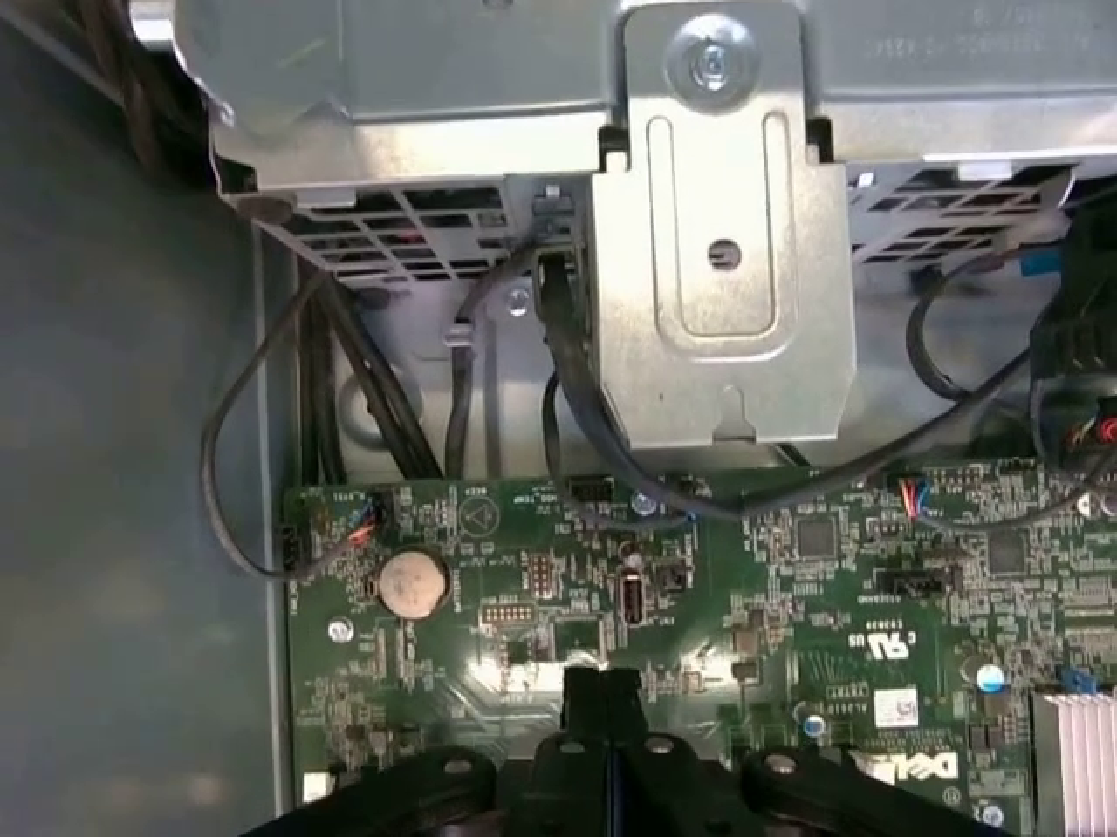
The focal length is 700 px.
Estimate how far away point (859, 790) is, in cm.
9.8
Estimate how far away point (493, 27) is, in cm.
13.1
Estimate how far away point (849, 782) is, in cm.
10.1
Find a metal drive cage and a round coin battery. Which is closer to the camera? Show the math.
Metal drive cage: at (725, 229), depth ≈ 13.0 cm
Round coin battery: at (414, 583), depth ≈ 20.5 cm
Compare the depths: 13.0 < 20.5
Answer: metal drive cage
